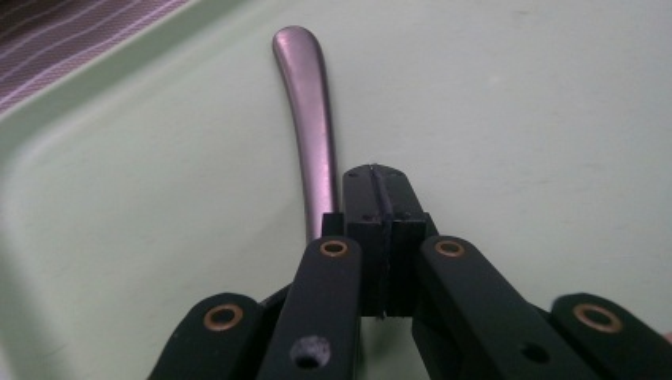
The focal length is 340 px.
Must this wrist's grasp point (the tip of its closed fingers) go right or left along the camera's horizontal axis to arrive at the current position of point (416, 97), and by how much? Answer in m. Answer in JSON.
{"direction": "right", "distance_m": 0.020}

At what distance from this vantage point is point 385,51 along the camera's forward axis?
13.7cm

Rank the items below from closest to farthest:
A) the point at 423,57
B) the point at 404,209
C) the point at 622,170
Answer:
the point at 404,209
the point at 622,170
the point at 423,57

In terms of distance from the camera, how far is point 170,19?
0.135m

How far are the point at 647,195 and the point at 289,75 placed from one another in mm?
129

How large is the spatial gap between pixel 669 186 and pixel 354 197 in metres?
0.105

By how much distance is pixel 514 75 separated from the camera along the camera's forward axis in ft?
0.424

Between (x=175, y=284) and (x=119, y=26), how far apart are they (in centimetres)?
12.3

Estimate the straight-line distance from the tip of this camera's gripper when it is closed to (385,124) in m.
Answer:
0.033

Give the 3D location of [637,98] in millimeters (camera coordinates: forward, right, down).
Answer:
(122, 109, -33)

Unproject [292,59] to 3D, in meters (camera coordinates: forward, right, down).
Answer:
(0.135, -0.017, -0.051)

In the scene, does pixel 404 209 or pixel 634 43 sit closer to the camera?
pixel 404 209

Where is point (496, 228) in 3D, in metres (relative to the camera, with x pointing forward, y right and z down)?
(0.108, 0.051, 0.013)

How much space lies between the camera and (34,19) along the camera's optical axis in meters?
0.157

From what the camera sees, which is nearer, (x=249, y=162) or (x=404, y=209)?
(x=404, y=209)

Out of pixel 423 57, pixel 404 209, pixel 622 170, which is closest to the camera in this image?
pixel 404 209

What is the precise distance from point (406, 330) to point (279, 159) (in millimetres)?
68

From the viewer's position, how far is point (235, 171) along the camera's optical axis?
12.0cm

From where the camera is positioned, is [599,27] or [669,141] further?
[599,27]

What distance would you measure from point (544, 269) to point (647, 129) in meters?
0.066

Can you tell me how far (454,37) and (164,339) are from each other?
0.149 meters

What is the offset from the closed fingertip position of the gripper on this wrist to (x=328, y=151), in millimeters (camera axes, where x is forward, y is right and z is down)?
(6, -13, -20)

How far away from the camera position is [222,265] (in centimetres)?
10.7

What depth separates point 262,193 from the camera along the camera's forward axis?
11.6 cm

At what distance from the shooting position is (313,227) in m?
0.107

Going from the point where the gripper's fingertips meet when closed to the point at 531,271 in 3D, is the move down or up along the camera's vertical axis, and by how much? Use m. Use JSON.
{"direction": "down", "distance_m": 0.018}

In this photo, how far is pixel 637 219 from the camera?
0.106 m
